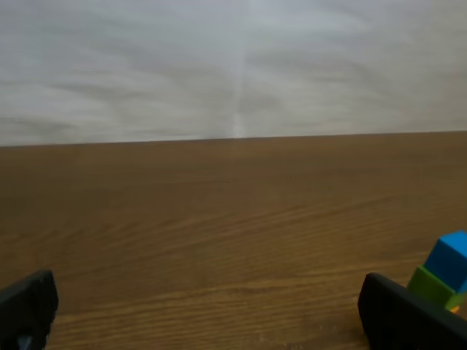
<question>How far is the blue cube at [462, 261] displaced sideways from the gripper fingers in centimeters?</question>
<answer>right 17</answer>
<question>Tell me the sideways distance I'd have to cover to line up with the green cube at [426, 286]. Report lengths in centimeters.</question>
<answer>right 16</answer>
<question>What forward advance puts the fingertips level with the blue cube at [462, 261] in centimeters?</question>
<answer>10</answer>
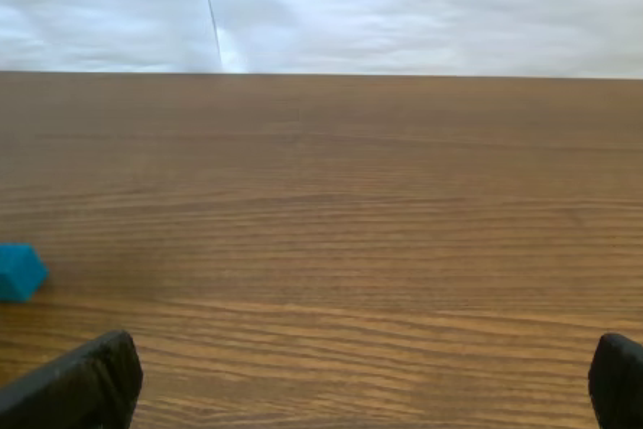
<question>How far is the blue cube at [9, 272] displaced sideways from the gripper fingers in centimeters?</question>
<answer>left 23</answer>
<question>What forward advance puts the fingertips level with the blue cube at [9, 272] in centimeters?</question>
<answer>17</answer>
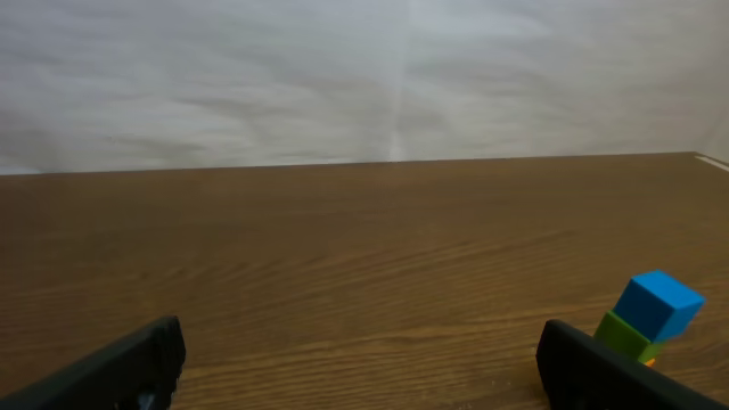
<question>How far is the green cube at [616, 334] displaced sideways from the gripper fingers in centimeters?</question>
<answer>right 16</answer>
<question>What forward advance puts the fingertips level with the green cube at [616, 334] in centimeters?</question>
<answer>11</answer>
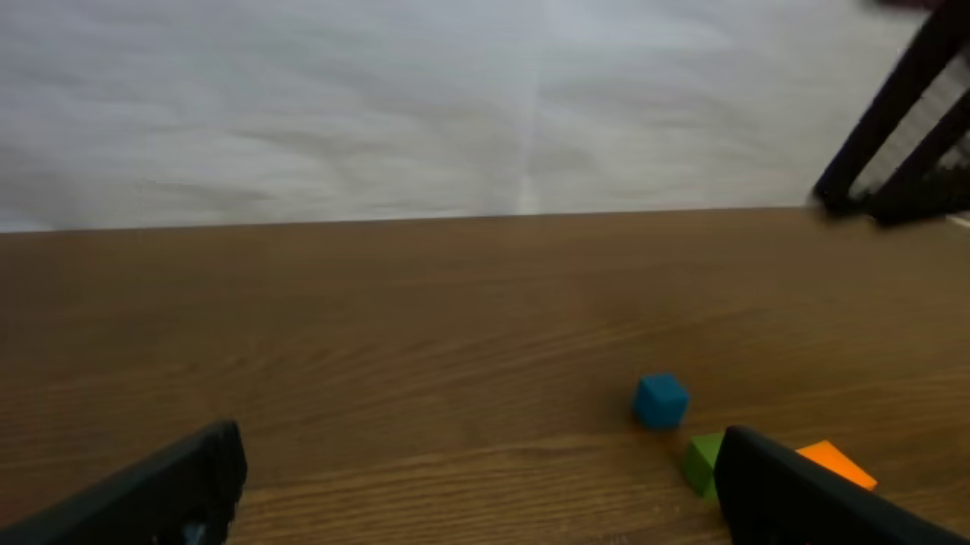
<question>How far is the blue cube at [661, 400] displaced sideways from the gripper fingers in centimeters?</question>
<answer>right 12</answer>
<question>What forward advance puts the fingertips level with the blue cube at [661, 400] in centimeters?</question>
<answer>20</answer>
